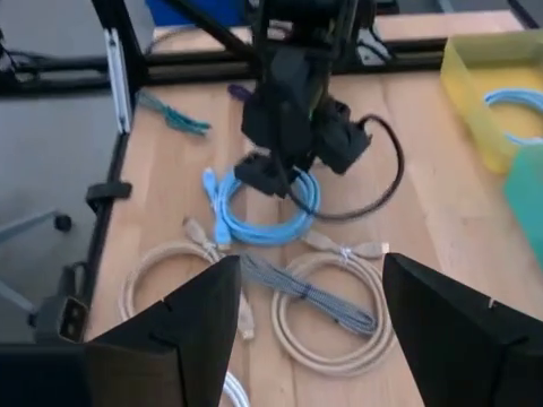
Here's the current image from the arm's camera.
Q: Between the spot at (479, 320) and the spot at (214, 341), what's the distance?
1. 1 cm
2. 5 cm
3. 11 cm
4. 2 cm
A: 2
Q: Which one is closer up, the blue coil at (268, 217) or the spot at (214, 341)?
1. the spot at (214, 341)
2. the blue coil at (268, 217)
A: 1
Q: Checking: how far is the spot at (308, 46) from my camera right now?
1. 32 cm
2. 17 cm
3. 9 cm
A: 1
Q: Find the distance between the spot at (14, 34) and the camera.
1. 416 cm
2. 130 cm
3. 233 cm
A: 3
